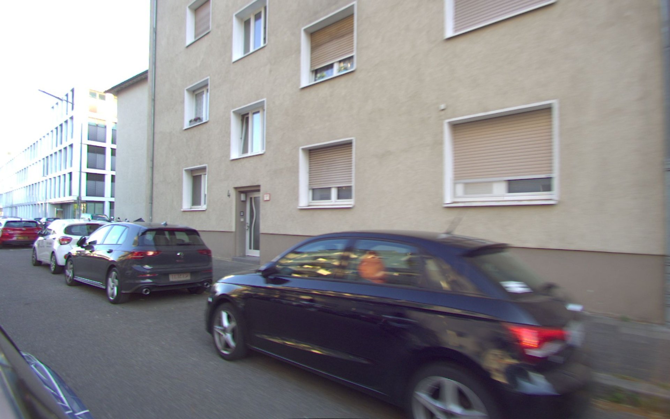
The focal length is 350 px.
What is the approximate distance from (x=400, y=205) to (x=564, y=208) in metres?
2.81

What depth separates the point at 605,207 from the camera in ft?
16.3

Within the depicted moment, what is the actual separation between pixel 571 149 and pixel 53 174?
6114 cm

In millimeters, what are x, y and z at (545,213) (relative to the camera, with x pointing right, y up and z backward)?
(3388, -86, -5460)

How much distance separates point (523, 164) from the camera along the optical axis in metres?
5.93

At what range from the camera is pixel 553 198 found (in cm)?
567

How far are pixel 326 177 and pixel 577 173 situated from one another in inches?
207

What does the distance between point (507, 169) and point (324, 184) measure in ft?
13.9

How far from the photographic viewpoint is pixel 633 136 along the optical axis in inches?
188

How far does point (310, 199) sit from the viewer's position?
9.25 meters

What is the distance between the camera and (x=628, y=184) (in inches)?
189

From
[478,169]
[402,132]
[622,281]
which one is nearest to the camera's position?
[622,281]

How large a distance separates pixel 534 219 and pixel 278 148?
6.47 meters

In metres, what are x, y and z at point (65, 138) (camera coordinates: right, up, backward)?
(-34.89, 9.00, -46.01)

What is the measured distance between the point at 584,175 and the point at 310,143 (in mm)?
5752

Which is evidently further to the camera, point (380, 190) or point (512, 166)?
point (380, 190)

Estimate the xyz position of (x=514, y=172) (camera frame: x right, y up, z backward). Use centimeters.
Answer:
(317, 60, -599)

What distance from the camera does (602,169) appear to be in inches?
196

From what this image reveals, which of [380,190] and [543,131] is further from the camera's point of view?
[380,190]

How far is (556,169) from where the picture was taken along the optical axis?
564cm

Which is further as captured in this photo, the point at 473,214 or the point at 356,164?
the point at 356,164

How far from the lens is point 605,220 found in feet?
16.3

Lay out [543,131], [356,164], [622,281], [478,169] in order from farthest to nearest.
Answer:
[356,164], [478,169], [543,131], [622,281]
